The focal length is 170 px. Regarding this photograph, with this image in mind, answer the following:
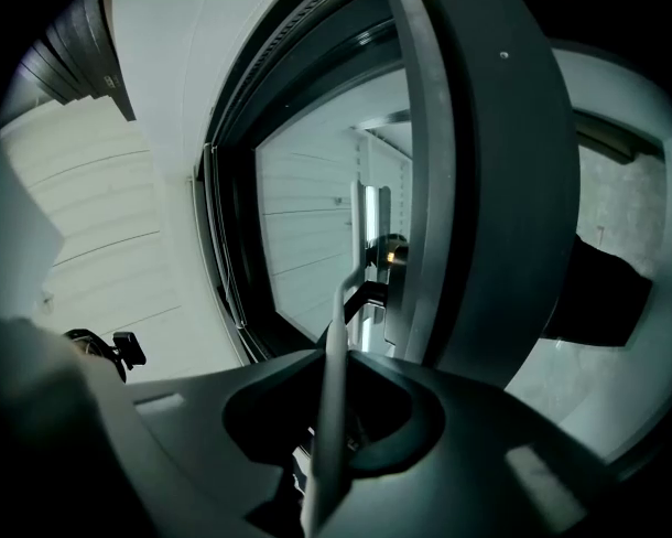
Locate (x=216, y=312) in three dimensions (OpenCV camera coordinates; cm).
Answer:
(-111.4, 40.4, 134.0)

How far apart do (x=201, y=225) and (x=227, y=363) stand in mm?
1533

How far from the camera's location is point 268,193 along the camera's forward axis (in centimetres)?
164.8

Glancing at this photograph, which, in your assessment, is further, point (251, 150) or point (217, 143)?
point (251, 150)

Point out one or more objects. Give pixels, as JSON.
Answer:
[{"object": "squeegee", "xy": [333, 357]}]

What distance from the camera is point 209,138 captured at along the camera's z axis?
0.428 m

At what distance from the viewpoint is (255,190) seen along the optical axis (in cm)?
62.5

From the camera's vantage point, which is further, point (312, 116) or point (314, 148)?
point (314, 148)

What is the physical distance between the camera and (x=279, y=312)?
2.685ft

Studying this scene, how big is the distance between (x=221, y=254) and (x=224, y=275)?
93 mm

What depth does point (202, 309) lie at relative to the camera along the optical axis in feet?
4.177

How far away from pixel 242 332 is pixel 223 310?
2.538ft

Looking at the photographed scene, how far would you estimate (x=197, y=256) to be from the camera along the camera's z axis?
1.102m

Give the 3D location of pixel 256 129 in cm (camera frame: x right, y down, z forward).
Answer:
(-25.2, -43.9, 40.6)

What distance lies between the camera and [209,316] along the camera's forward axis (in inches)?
52.40

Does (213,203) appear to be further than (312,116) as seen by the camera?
Yes

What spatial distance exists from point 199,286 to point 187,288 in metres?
0.119

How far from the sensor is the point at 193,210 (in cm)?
97.5
